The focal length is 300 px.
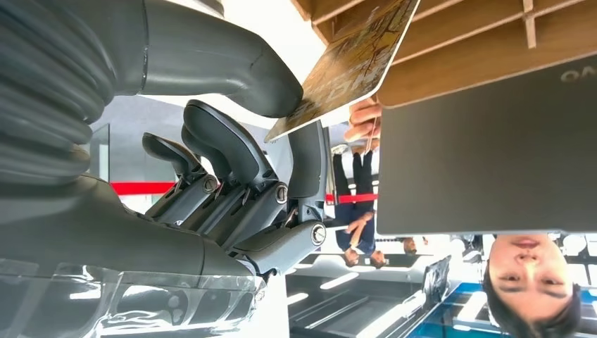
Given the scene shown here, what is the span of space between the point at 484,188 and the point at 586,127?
7.3cm

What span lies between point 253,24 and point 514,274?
0.674 m

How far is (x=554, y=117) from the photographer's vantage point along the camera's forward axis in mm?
215

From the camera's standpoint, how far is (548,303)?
0.574 metres

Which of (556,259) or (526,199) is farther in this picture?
(556,259)

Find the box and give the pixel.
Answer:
[458, 36]

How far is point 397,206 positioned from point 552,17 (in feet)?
0.530

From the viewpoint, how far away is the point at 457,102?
25.9cm

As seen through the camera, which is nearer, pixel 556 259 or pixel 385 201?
pixel 385 201

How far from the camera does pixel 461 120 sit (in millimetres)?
253

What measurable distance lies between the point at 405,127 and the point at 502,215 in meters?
0.110

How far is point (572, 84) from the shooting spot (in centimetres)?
21.6

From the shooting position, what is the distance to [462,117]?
0.253m

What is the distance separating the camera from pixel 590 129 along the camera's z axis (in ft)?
0.660

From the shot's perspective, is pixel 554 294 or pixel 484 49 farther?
pixel 554 294

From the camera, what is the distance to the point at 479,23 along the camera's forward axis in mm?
168

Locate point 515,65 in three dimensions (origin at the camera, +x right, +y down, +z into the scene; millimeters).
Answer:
(130, -64, 179)

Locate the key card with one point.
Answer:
(351,63)

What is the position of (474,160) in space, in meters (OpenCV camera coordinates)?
(0.140, -0.010, 0.238)
